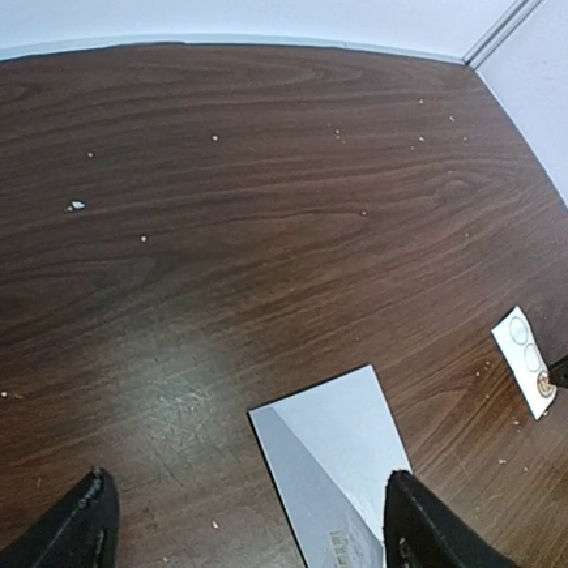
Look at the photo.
**Where is the white sticker strip left-right relative to the gripper fingers, and how far, in centimeters?**
28.5 cm to the right

**Given the gripper's current pointing direction, how far ahead of the fingertips is the white sticker strip, in centimeters?**
28.9 cm

